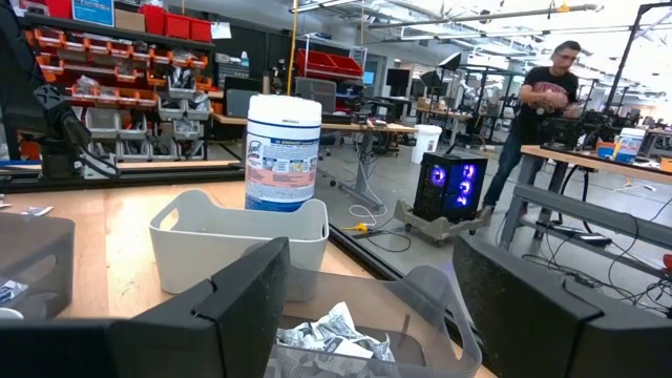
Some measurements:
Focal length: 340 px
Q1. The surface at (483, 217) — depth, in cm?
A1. About 303.6 cm

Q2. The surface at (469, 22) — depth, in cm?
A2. About 518.8 cm

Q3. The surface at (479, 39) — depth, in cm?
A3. About 535.6 cm

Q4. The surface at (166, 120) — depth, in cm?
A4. About 222.3 cm

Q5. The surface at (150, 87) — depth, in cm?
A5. About 217.5 cm

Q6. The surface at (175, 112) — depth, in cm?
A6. About 220.5 cm

